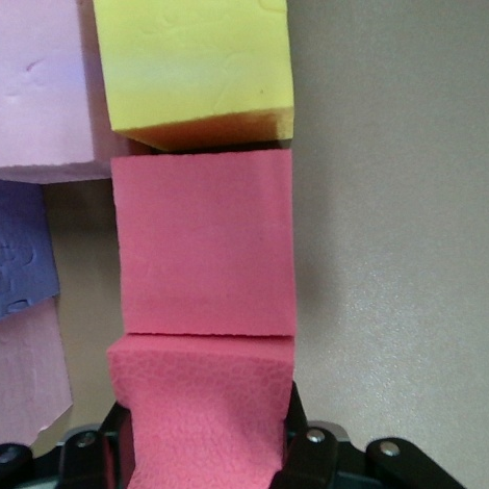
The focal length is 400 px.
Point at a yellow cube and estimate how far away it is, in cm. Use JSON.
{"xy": [199, 77], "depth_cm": 12.4}
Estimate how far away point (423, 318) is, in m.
0.182
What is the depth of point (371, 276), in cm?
18.2
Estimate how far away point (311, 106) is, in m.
0.177
